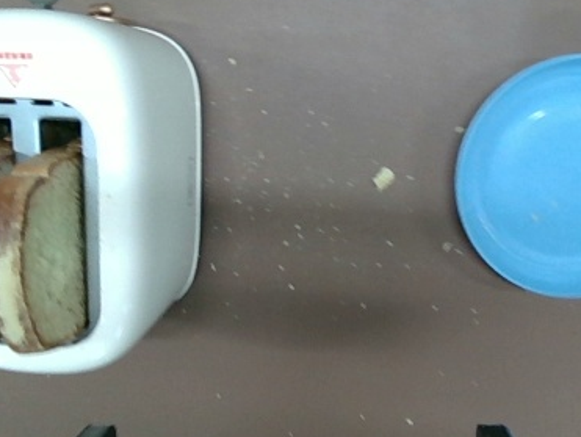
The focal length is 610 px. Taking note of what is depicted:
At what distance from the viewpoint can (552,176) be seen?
489 mm

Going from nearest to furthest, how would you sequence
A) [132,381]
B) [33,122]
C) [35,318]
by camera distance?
[35,318] < [33,122] < [132,381]

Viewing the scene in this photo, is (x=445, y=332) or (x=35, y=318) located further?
(x=445, y=332)

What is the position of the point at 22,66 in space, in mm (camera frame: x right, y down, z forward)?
(-150, -86, 352)

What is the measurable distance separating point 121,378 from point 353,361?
0.697 ft

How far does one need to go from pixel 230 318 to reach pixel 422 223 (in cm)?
18.9

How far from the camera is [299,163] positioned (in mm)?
514

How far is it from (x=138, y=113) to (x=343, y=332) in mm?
275

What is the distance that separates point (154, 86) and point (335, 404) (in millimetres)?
327

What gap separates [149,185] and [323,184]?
175 millimetres

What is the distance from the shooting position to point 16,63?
0.35 meters

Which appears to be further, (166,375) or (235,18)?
(166,375)

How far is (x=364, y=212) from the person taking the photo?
0.52m

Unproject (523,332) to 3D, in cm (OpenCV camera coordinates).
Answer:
(20.8, 10.2, 52.7)

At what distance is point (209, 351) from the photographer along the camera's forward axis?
1.823ft

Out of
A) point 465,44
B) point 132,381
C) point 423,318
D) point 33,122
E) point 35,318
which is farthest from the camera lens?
point 132,381

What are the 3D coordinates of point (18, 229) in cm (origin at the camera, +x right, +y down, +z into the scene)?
(-13.3, 0.5, 30.7)

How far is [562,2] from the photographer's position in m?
0.47

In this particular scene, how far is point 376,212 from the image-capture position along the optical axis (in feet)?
1.70

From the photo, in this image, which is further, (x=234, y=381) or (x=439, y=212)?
(x=234, y=381)

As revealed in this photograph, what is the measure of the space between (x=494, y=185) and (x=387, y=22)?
0.525ft

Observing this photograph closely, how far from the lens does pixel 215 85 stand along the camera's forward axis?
507 millimetres

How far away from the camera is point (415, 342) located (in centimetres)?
53.7
